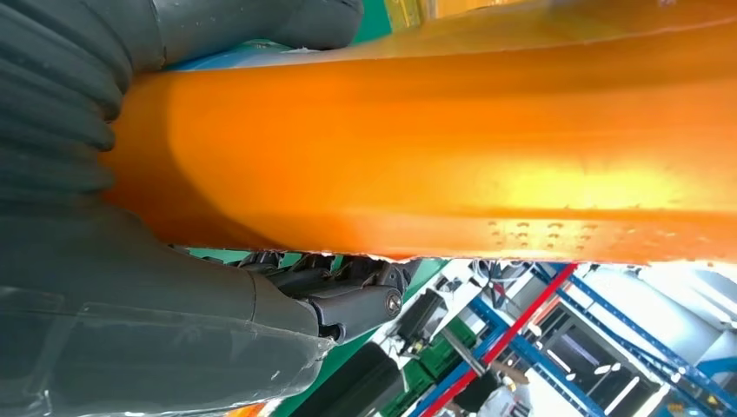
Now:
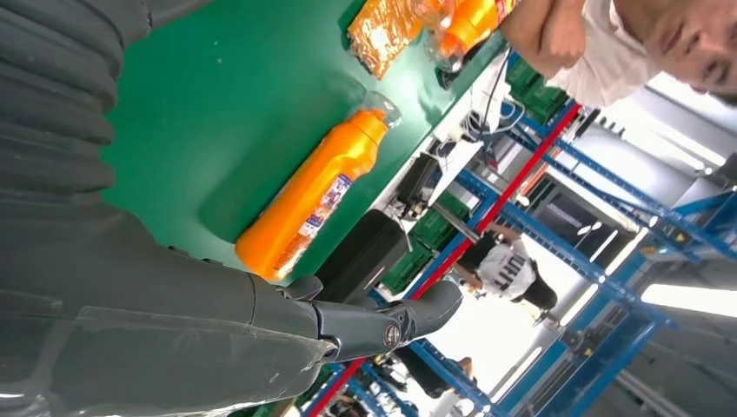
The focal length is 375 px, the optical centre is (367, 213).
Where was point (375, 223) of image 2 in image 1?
[369, 360]
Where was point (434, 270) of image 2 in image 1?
[432, 401]
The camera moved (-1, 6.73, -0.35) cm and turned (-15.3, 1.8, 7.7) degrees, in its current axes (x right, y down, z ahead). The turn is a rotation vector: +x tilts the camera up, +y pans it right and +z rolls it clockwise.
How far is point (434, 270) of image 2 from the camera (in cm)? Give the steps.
Same point in image 1: (432, 401)
Lens distortion: small
Corrected for the turn = (432, 401) rotated by (15.3, -1.8, -7.7) degrees = (431, 279)
Parallax in y = 279 - 270 = 9 px, too small to triangulate
Estimated depth: about 277.0 cm
